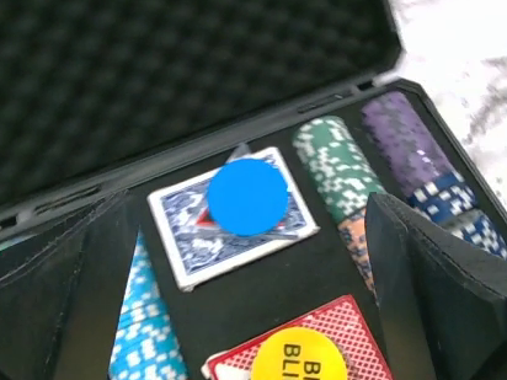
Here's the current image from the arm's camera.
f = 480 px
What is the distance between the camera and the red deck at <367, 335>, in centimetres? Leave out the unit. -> 27.1
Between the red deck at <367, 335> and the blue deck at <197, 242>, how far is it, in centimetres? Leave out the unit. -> 11.3
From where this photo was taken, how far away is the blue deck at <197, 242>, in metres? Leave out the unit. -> 0.296
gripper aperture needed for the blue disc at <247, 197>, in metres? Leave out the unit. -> 0.050
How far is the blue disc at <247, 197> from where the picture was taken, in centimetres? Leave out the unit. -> 29.3
